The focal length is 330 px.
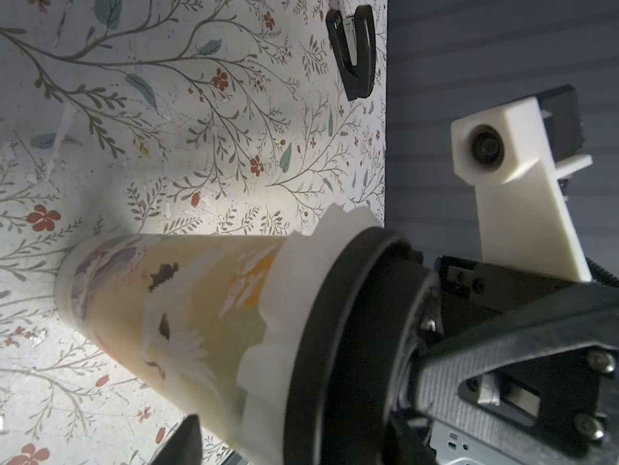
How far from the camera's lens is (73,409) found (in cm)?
18.4

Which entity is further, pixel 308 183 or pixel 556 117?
pixel 308 183

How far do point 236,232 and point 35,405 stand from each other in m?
0.176

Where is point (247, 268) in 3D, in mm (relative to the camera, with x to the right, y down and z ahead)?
(-21, 11, 108)

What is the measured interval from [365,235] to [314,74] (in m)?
0.338

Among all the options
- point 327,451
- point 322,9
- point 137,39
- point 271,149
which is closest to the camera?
point 327,451

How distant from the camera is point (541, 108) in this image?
0.438ft

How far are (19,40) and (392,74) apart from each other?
598 mm

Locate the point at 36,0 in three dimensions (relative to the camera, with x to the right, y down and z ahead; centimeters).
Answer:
(-13.6, -10.7, 15.7)

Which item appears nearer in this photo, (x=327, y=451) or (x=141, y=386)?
(x=327, y=451)

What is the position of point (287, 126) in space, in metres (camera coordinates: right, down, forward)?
(-0.025, -0.104, 0.351)

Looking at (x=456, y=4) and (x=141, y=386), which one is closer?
(x=141, y=386)

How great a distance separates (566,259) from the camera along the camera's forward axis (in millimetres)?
134

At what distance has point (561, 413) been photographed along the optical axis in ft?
0.348

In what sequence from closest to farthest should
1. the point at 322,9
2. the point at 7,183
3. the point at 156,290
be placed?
the point at 156,290 < the point at 7,183 < the point at 322,9

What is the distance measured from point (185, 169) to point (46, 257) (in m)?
0.106

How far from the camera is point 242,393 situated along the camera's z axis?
0.294 feet

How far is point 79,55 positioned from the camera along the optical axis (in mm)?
175

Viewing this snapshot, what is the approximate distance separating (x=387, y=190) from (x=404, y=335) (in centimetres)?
63.0

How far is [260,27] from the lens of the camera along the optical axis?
30.2 cm

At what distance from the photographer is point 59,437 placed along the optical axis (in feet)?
0.584

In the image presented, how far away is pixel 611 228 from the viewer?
0.539 meters

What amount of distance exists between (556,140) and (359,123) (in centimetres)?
39.3
